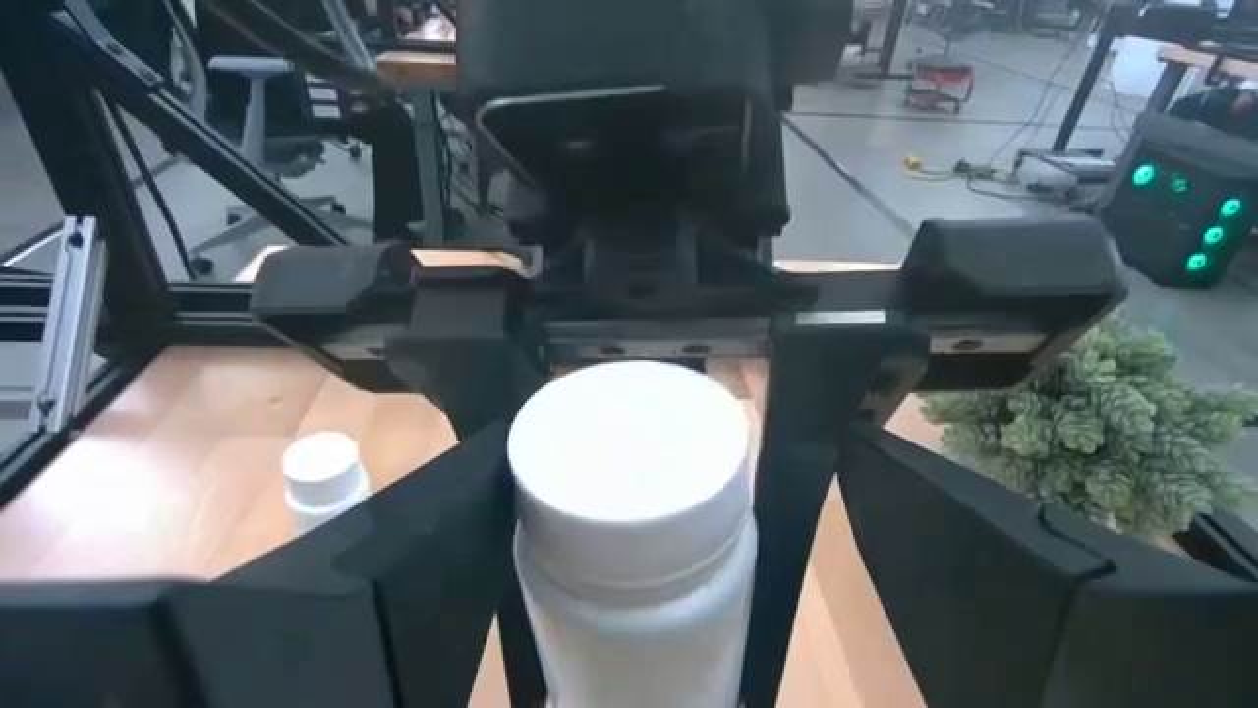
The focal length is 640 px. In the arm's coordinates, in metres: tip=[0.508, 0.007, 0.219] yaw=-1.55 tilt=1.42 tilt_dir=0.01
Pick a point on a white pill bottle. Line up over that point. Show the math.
White pill bottle: at (631, 435)
Going straight down, the gripper lands at: (687, 464)
Offset right in the image ≈ -0.010 m
Offset up in the image ≈ -0.011 m, after correcting for the viewing angle (in raw pixels, the point is above the landing spot)
Image right, in the arm's axes = (cos(yaw), sin(yaw)) = (cos(-1.55), sin(-1.55)) = (0.021, -1.000)
Image up, in the arm's axes = (-sin(yaw), cos(yaw)) = (1.000, 0.021)
Move = offset right × image right + offset up × image up = -0.010 × (0.021, -1.000) + (-0.011) × (1.000, 0.021) = (-0.011, 0.010) m
Goal = tip + move = (0.508, 0.007) + (-0.011, 0.010) = (0.497, 0.017) m
Length of the move = √((-0.011)² + 0.010²) = 0.015 m
Already lined up (within 0.02 m)? 0.015 < 0.02, so yes
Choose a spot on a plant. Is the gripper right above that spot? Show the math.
Plant: at (1097, 439)
Going straight down, the gripper lands at: (687, 464)
Offset right in the image ≈ 0.221 m
Offset up in the image ≈ 0.157 m
Image right, in the arm's axes = (cos(yaw), sin(yaw)) = (cos(-1.55), sin(-1.55)) = (0.021, -1.000)
Image up, in the arm's axes = (-sin(yaw), cos(yaw)) = (1.000, 0.021)
Move = offset right × image right + offset up × image up = 0.221 × (0.021, -1.000) + 0.157 × (1.000, 0.021) = (0.162, -0.218) m
Goal = tip + move = (0.508, 0.007) + (0.162, -0.218) = (0.670, -0.211) m
Length of the move = √(0.162² + (-0.218)²) = 0.272 m
Lined up (within 0.02 m)? 0.272 ≥ 0.02, so no
